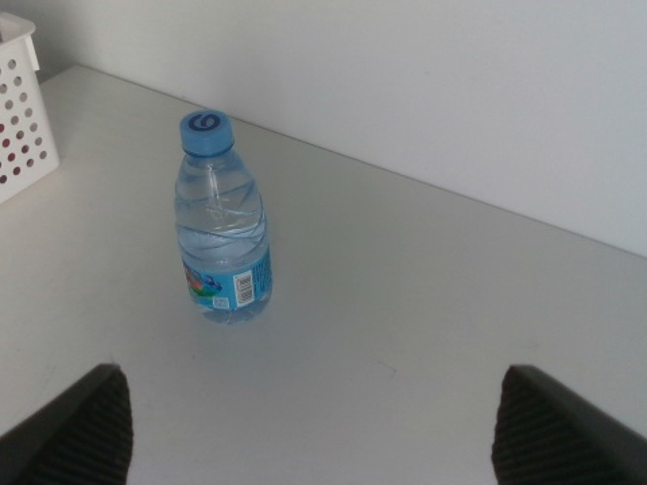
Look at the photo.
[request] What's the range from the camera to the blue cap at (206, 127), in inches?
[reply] Looks like 14.7 inches.
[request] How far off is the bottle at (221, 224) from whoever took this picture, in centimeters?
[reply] I'd estimate 40.1 centimeters.
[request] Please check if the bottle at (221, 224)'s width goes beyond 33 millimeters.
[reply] yep
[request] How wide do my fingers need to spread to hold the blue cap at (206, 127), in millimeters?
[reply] About 31 millimeters across.
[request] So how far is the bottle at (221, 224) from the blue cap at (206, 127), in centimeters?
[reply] Best guess: 6.5 centimeters.
